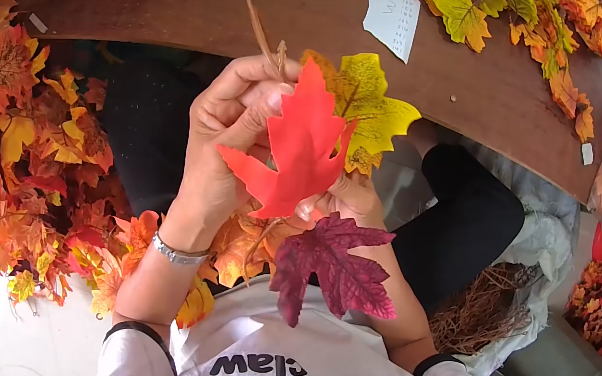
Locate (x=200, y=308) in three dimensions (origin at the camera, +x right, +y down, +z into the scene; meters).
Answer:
(-0.130, 0.158, 0.350)

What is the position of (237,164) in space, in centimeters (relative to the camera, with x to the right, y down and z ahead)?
(-3.7, -1.4, 16.9)

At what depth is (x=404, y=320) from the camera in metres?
0.33

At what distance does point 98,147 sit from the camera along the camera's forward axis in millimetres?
344

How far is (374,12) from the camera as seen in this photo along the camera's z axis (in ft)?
0.97

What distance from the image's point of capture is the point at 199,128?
18.5 centimetres

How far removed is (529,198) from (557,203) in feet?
0.41

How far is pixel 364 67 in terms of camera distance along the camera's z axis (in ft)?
0.60

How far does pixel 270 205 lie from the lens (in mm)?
181

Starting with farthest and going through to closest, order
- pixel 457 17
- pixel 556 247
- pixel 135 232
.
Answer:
pixel 556 247
pixel 457 17
pixel 135 232

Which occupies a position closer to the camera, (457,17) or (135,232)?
(135,232)

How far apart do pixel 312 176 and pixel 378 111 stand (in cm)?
6.9

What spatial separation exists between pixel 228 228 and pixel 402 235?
310 millimetres

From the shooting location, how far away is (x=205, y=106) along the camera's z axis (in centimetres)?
18.3

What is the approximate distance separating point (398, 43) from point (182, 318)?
440 millimetres

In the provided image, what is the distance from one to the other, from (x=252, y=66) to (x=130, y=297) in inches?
10.25

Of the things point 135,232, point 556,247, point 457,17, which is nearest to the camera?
point 135,232

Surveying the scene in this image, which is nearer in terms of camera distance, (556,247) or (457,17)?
(457,17)

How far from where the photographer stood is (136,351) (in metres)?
0.22

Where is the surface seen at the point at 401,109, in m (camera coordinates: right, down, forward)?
(0.070, -0.054, 0.193)

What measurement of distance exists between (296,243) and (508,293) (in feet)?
3.13

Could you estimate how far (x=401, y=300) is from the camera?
12.67 inches
